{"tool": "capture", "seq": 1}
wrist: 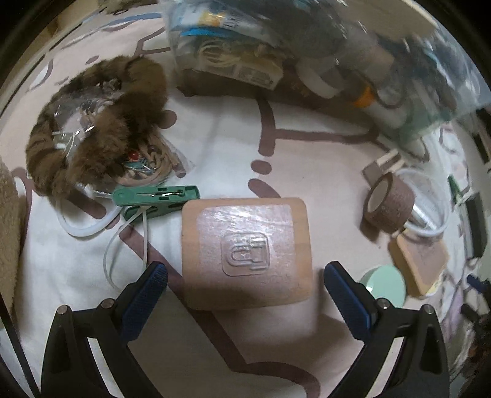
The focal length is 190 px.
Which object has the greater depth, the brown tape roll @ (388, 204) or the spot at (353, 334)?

brown tape roll @ (388, 204)

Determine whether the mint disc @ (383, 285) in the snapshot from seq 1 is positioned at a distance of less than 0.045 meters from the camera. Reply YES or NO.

NO

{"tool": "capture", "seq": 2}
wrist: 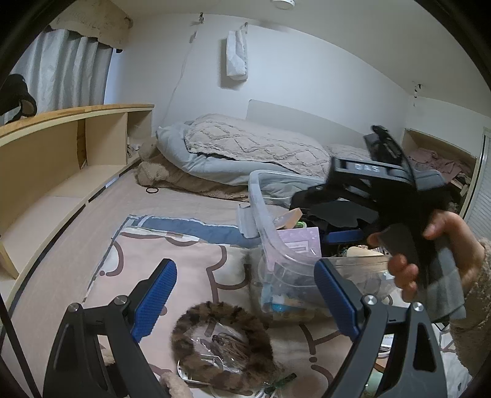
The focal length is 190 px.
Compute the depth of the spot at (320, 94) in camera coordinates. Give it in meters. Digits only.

0.975

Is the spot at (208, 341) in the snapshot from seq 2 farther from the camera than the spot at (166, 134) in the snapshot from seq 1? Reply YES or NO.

YES

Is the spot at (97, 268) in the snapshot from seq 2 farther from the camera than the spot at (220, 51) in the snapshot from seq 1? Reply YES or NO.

YES

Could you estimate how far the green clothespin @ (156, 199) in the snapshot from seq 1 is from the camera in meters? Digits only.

0.096

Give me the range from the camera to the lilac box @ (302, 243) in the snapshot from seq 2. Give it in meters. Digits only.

0.289

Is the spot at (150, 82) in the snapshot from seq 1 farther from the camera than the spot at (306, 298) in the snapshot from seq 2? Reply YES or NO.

NO

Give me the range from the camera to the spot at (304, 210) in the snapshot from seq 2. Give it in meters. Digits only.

0.353

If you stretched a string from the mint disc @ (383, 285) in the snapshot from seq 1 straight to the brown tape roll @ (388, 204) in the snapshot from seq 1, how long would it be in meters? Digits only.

0.060

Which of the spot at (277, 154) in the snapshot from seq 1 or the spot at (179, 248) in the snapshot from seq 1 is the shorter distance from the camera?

spot at (179, 248) in the snapshot from seq 1

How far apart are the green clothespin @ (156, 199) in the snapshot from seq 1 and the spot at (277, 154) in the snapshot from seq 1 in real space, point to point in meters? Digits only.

0.091

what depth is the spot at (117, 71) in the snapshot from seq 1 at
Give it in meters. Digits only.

0.113

